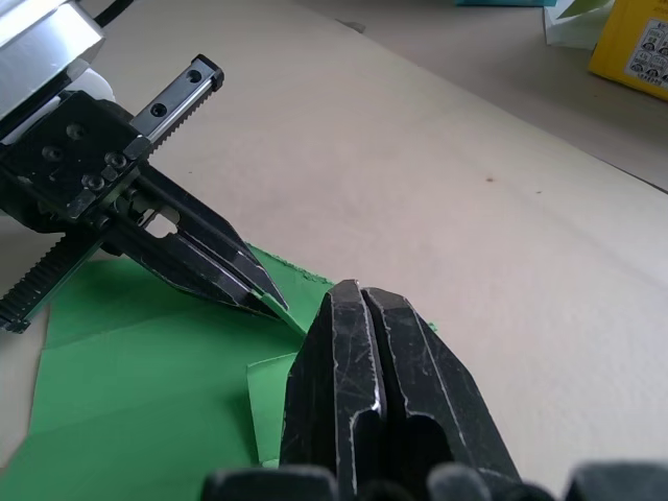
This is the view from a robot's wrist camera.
Say the depth of point x=17, y=462. Measure in m.
approximately 0.131 m

Point x=470, y=311 is how far from point x=647, y=278? Measure in m.
approximately 0.075 m

Farther one, point x=321, y=38 or point x=647, y=278?
point x=321, y=38

Give the depth of point x=463, y=171 relative to the camera. Measure in m.
approximately 0.214 m

Going by depth from the camera, is point x=335, y=188 the nearer one relative to point x=525, y=297?
nope

Along the viewing direction, how far away is point x=470, y=311? Measure in m.
approximately 0.156 m

